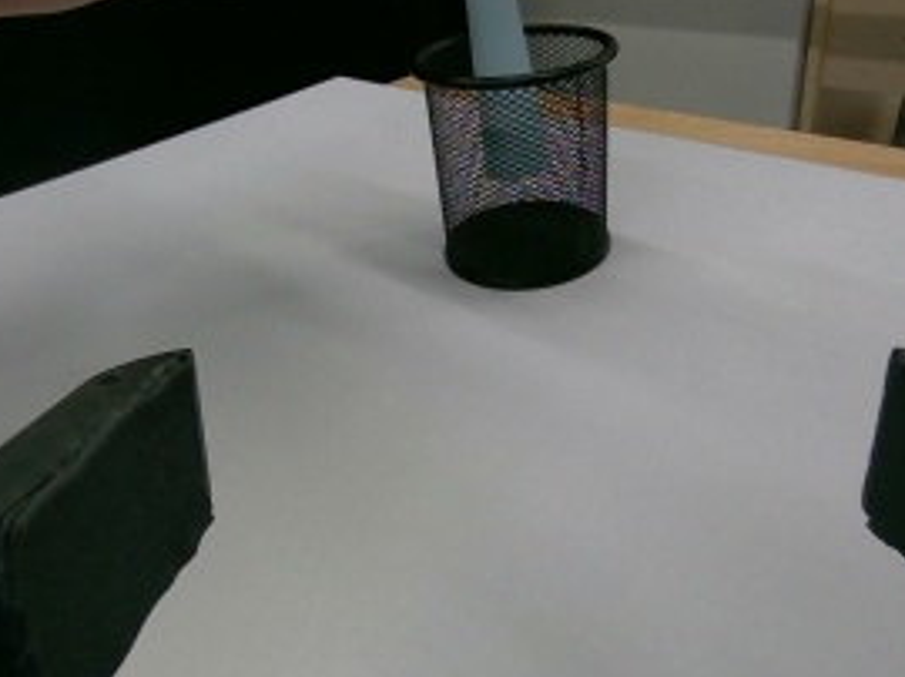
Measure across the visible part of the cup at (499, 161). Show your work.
Real size ≈ 7.5 cm
Opposite edges: (436, 172), (605, 145)
Size in the image = sqrt((605 - 436)^2 + (172 - 145)^2) = 171 px
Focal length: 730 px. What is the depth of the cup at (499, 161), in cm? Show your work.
Distance from the camera = focal length * real size / size in the image = 730 * 7.5 / 171 = 32.0 cm
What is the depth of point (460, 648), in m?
0.19
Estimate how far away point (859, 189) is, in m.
0.38
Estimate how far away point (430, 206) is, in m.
0.42
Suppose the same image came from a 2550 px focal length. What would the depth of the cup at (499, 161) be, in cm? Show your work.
Distance from the camera = focal length * real size / size in the image = 2550 * 7.5 / 171 = 111.8 cm
